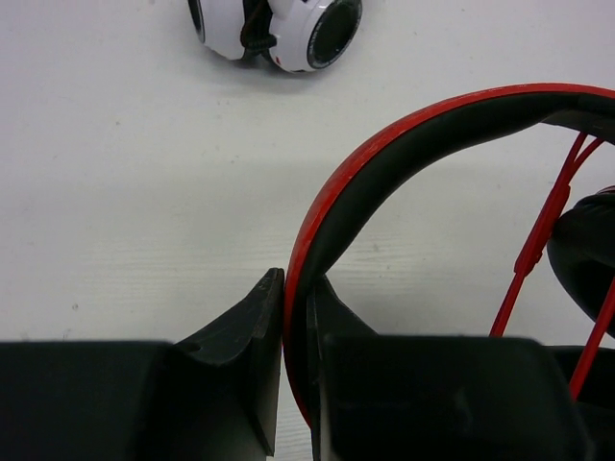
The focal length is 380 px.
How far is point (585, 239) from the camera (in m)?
0.136
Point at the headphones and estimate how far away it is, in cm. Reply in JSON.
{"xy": [302, 36], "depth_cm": 28.9}
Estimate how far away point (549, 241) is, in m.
0.152
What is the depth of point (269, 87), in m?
0.348
